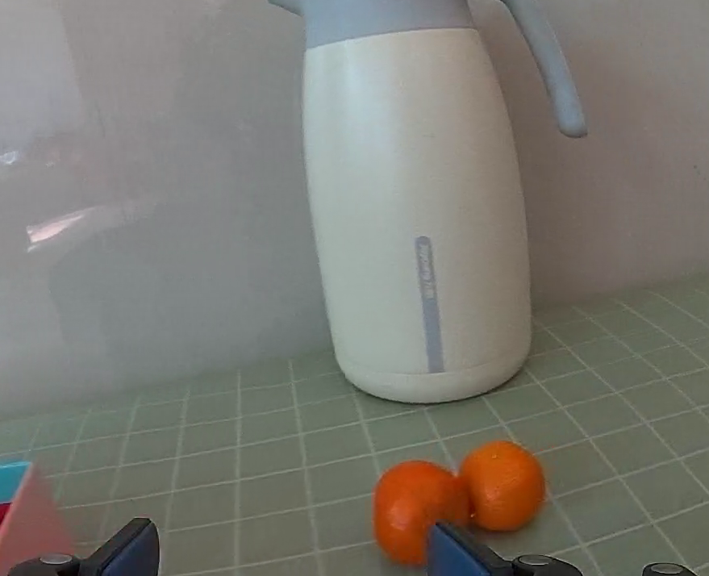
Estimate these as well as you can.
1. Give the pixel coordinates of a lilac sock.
not in frame
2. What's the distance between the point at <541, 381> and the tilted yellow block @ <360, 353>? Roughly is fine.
not in this picture
